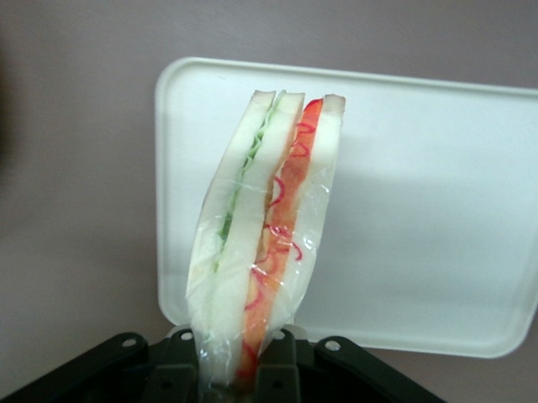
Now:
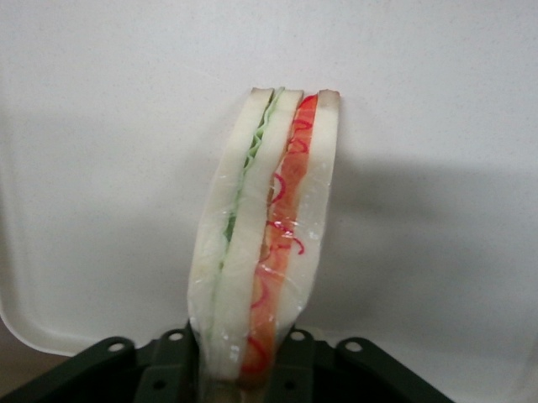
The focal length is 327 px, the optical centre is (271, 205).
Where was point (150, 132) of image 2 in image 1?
hidden
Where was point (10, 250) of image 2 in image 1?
[168, 257]
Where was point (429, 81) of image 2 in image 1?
[447, 148]
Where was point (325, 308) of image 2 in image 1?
[383, 285]
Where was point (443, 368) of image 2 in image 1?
[456, 320]
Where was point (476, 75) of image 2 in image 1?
[473, 144]
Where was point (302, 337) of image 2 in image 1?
on the gripper
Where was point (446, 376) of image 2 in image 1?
[458, 325]
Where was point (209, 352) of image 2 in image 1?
moved
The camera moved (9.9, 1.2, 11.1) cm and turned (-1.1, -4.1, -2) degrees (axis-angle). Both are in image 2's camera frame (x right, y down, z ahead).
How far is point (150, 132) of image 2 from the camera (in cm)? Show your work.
Same point in image 1: hidden, so can't triangulate
Depth by eye ≈ 18.8 cm
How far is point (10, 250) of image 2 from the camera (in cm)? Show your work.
Same point in image 1: (168, 257)
Lens distortion: small
With the camera's turn undone = (168, 257) rotated by (1.1, 4.1, 2) degrees = (192, 246)
Parallax in x = 192 - 10 = 182 px
Pixels from centre = 192 - 271 = -79 px
Depth = (focal length · move right - pixels from centre · move ahead) / parallax = (327 · 9.9 - (-79) · 11.1) / 182 = (3237.3 - (-876.9)) / 182 = 4114.2 / 182 = 22.6 cm
